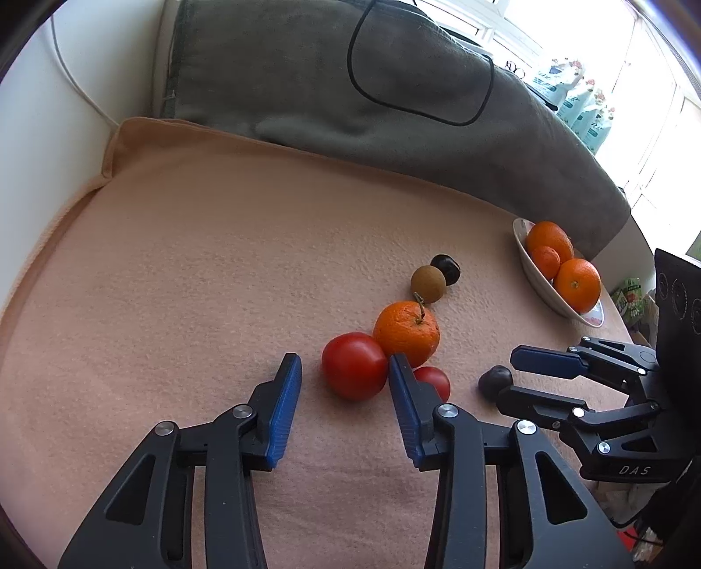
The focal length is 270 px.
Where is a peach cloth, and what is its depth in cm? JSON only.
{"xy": [217, 254], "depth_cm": 15.4}
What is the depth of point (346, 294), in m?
0.167
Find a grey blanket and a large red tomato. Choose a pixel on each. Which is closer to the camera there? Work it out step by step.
Grey blanket: at (261, 70), depth ≈ 19.0 cm
Large red tomato: at (354, 362), depth ≈ 11.3 cm
Comparison: 11.3 < 19.0
Closer: large red tomato
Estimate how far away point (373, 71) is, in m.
0.190
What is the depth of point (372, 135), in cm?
24.5
